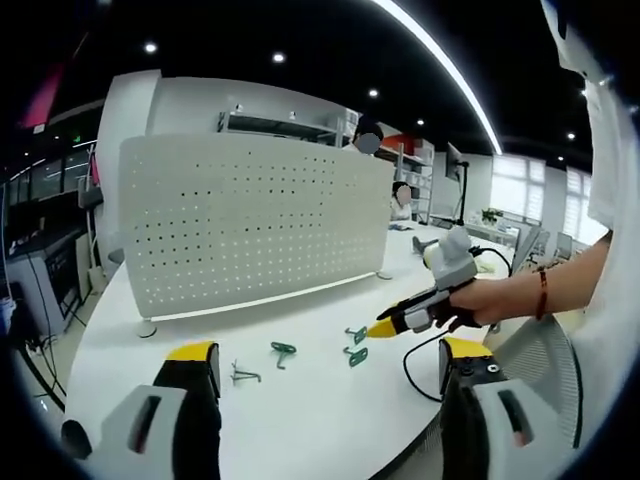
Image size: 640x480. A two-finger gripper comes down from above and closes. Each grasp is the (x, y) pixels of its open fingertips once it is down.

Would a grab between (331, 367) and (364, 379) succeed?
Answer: No

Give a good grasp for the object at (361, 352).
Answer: [[346, 352], [367, 369]]

